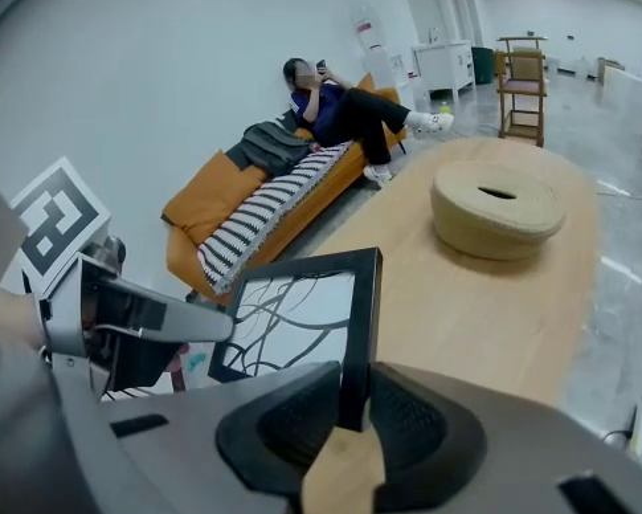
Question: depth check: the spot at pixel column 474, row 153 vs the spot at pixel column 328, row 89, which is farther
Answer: spot at pixel column 328, row 89

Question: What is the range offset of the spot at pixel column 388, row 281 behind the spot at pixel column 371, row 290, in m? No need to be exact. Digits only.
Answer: 0.21

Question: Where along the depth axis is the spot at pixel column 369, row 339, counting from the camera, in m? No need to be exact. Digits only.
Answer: 0.11

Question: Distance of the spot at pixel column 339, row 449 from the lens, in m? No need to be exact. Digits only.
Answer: 0.20

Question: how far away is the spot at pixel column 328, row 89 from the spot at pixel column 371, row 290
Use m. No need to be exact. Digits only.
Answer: 1.71

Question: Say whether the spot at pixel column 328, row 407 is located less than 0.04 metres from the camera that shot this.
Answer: No

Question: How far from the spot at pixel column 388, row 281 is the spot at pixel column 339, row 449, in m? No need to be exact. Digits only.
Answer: 0.27

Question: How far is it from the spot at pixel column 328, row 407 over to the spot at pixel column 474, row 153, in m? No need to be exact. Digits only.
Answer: 0.66

